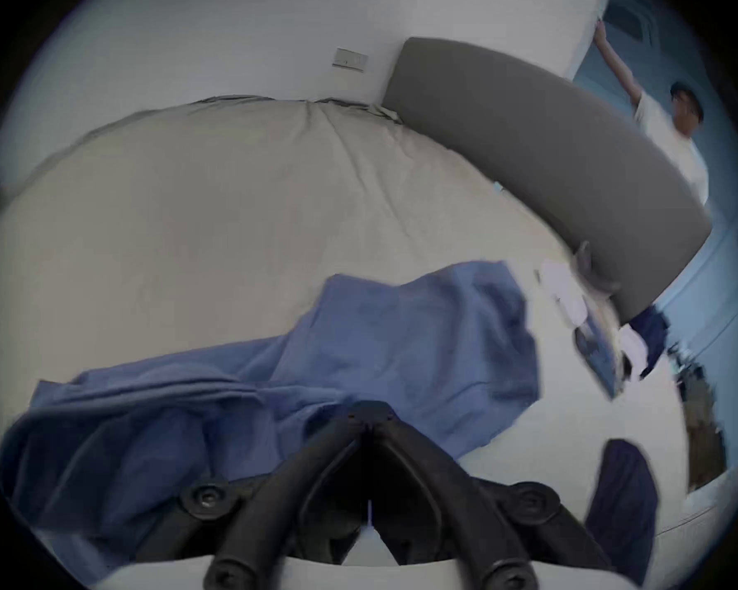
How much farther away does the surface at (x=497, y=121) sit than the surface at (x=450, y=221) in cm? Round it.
23

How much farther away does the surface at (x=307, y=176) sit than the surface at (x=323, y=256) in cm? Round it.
8

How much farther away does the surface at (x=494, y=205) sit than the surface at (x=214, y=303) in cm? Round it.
37

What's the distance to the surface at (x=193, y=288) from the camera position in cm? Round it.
15

